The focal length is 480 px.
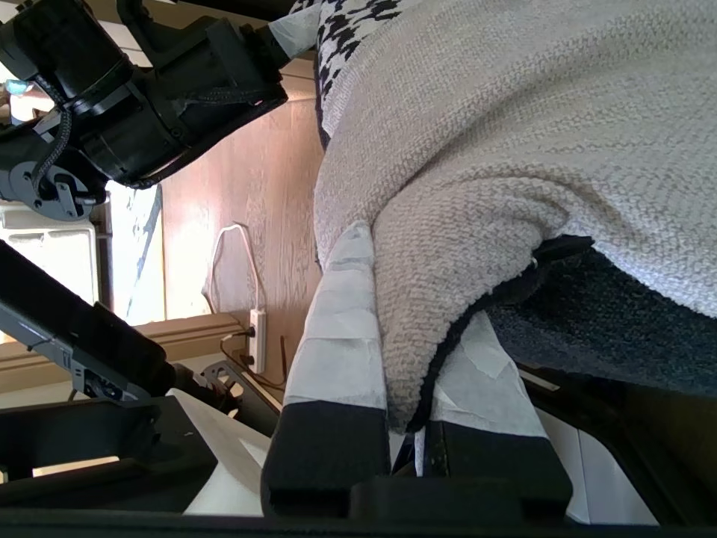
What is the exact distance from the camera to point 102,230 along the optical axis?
3668 mm

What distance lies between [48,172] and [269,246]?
3.982ft

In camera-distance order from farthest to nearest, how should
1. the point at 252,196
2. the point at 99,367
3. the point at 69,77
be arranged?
the point at 252,196 → the point at 99,367 → the point at 69,77

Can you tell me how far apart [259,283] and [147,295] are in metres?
1.683

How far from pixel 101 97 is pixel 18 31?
0.061 m

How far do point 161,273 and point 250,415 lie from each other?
2235mm

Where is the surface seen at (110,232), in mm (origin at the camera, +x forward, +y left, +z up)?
(3693, 1944, 283)

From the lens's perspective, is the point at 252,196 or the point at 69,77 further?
the point at 252,196

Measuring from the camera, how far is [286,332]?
1524 mm

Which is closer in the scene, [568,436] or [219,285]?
[568,436]

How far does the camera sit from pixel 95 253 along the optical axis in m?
3.616

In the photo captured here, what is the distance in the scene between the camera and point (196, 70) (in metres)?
0.353

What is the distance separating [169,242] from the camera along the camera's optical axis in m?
2.519

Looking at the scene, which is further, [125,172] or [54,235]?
[54,235]

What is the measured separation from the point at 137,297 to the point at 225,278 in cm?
164.0

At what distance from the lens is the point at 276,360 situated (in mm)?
1580

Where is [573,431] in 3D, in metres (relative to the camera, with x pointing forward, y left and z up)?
(0.444, -0.198, -0.149)

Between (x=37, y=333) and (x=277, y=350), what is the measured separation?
1.057 meters

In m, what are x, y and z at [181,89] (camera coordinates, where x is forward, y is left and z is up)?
(0.356, 0.133, 0.135)

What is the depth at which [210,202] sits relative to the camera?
1.984 meters

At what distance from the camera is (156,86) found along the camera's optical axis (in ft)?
1.170

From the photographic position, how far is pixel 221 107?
1.198 feet

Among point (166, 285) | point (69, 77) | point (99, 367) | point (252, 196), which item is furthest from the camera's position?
point (166, 285)
